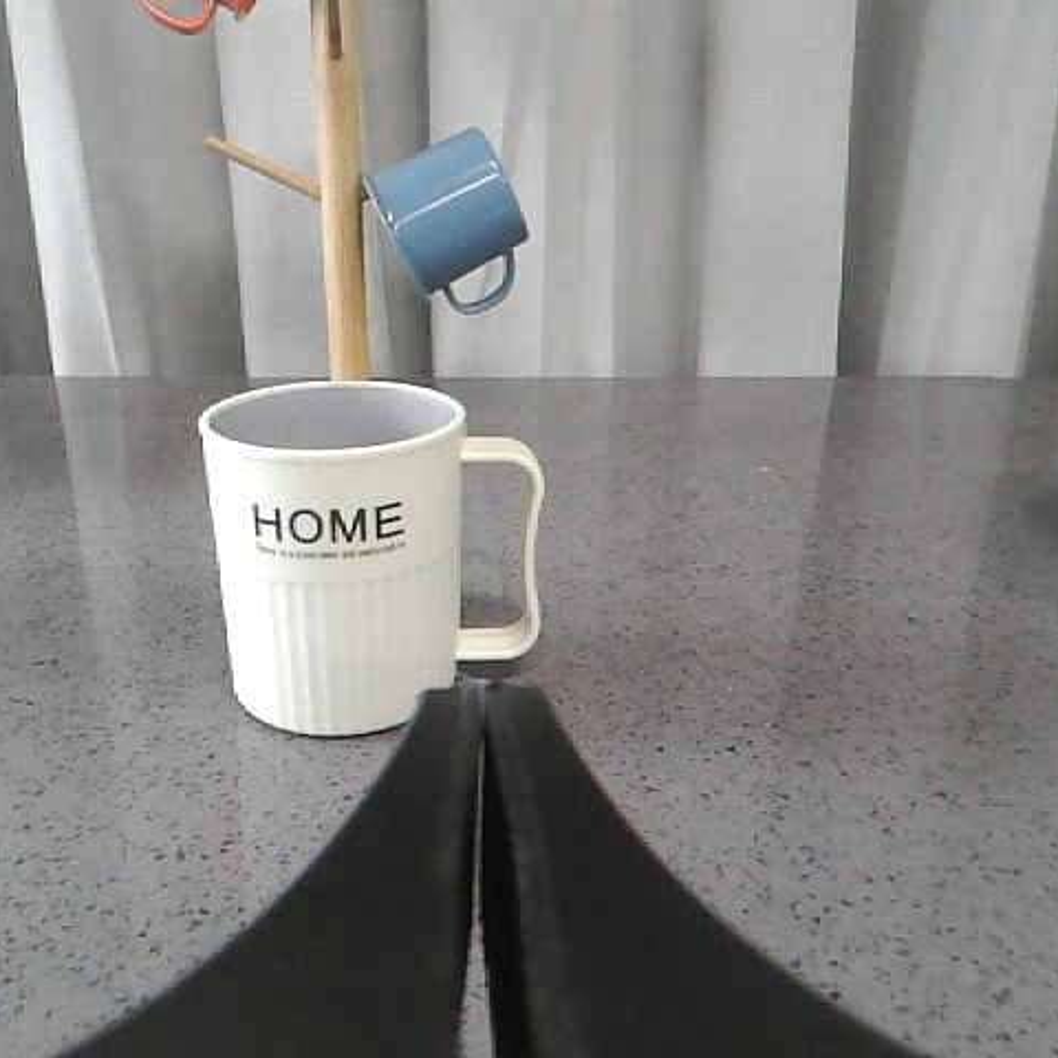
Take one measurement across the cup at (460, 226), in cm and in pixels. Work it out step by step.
Real size ≈ 6.7 cm
Edge pixels: (402, 256), (516, 199)
Apparent size = √((516 - 402)² + (256 - 199)²) = 127 px
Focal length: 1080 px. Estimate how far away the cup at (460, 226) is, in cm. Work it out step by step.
Distance = focal length · real size / apparent size = 1080 · 6.7 / 127 = 57.0 cm
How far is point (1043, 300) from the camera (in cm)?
75.7
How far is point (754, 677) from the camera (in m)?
0.379
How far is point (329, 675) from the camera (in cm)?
33.3
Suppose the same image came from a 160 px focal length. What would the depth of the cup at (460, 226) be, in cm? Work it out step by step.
Distance = focal length · real size / apparent size = 160 · 6.7 / 127 = 8.4 cm
